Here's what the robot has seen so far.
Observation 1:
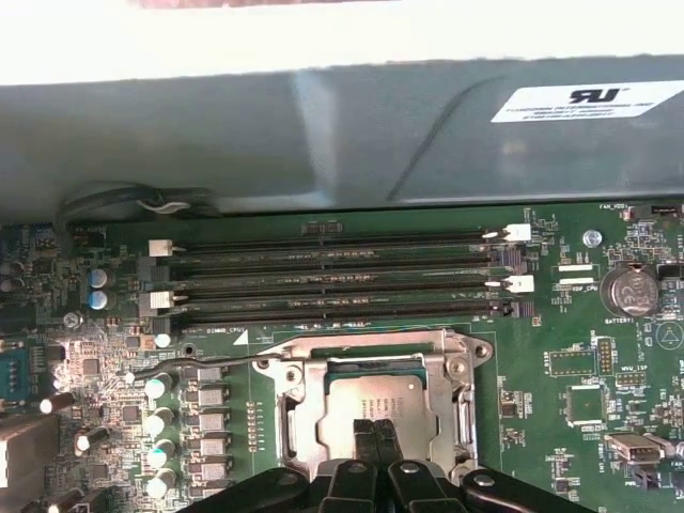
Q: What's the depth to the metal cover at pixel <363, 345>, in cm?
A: Approx. 18.1 centimetres
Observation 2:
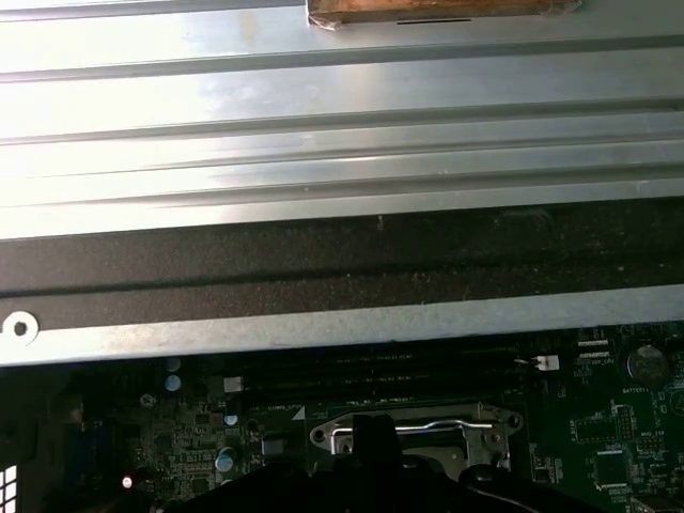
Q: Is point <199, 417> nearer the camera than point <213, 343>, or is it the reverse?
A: Point <213, 343>
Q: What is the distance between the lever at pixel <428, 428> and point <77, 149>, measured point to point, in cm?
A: Approx. 24.3 centimetres
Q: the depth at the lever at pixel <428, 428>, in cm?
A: Approx. 19.9 centimetres
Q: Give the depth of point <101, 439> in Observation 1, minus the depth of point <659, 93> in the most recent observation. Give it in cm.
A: -6.7 centimetres
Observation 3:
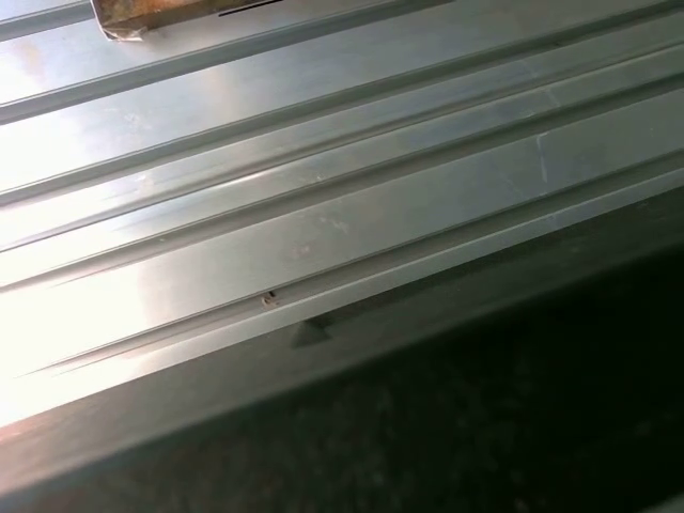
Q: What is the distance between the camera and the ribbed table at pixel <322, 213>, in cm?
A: Approx. 20.0 centimetres
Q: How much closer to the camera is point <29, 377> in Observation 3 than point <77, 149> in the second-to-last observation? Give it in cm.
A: 5.8 centimetres
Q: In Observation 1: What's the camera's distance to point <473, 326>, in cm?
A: Approx. 18.3 centimetres
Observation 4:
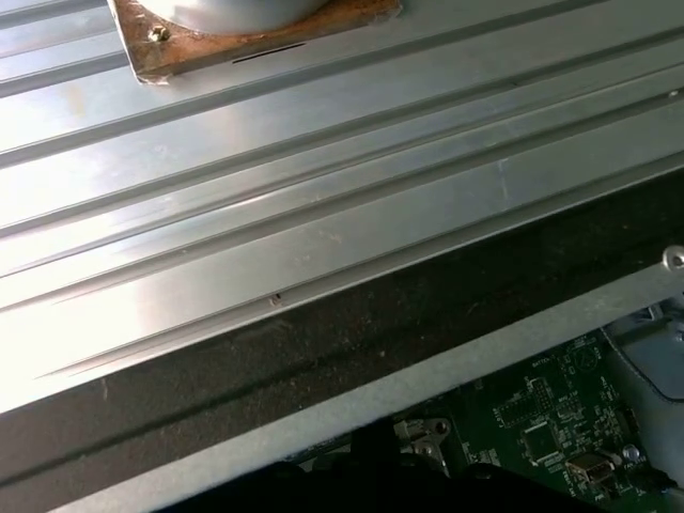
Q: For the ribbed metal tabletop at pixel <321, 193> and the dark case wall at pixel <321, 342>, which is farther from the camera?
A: The ribbed metal tabletop
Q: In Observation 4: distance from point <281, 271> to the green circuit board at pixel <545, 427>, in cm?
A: Approx. 15.8 centimetres
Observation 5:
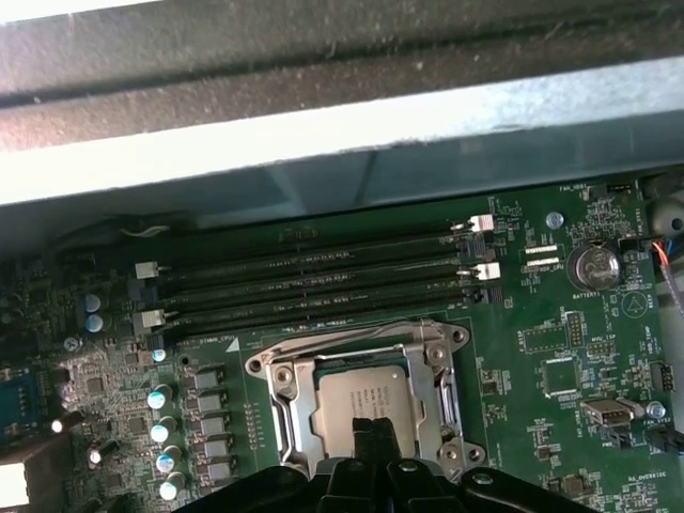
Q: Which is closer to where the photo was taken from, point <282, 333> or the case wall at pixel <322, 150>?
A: The case wall at pixel <322, 150>
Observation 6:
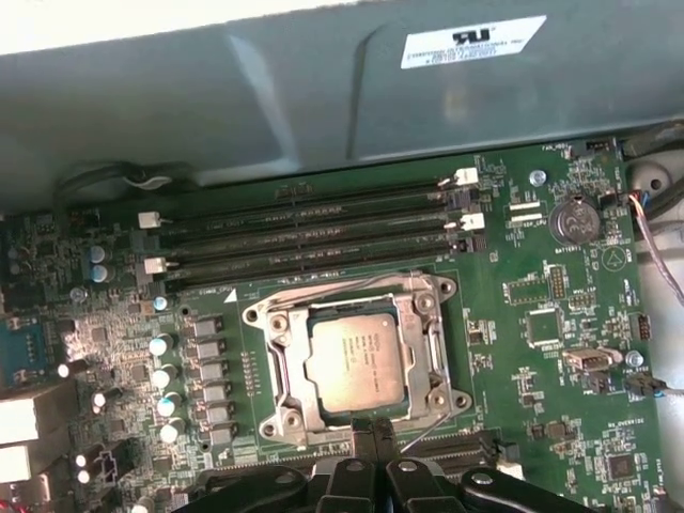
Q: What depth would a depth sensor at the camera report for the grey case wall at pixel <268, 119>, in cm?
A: Approx. 13.5 centimetres
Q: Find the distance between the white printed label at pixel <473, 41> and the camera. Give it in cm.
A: Approx. 9.6 centimetres
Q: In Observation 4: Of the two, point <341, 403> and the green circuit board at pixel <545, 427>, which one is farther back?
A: The green circuit board at pixel <545, 427>
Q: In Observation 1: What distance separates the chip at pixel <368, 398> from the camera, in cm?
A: Approx. 17.4 centimetres
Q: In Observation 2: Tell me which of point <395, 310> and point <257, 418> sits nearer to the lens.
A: Point <395, 310>
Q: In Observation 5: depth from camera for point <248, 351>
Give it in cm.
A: Approx. 19.4 centimetres
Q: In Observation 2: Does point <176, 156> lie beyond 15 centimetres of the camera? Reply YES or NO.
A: YES
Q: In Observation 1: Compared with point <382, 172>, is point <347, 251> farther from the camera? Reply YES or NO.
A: YES
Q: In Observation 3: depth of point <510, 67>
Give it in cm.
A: Approx. 21.6 centimetres
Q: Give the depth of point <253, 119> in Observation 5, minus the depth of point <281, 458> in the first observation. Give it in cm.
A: -12.9 centimetres
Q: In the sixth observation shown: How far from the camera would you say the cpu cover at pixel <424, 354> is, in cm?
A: Approx. 19.8 centimetres
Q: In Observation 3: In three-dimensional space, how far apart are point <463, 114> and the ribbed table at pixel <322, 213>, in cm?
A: Approx. 8.7 centimetres
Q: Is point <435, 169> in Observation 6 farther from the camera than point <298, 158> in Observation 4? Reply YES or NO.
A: NO
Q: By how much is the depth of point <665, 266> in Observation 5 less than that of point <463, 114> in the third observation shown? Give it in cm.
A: 3.4 centimetres
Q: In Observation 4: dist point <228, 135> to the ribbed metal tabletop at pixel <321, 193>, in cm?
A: Approx. 6.2 centimetres
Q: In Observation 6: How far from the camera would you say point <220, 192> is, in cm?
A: Approx. 20.4 centimetres
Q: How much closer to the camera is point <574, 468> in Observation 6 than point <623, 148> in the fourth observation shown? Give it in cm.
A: 5.8 centimetres
